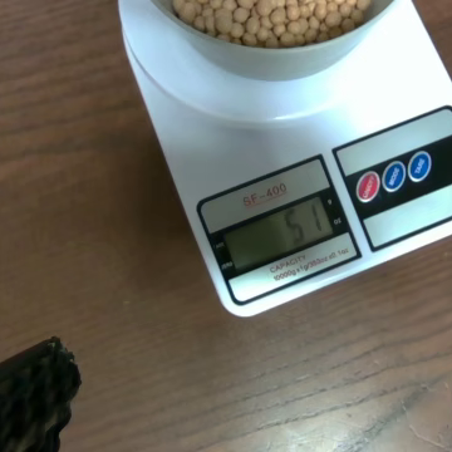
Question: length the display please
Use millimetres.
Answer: I'd say 51 mm.

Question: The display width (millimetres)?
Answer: Roughly 20 mm.

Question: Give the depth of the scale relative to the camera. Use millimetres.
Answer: Estimated at 207 mm.

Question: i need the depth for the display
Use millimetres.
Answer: Close to 204 mm.

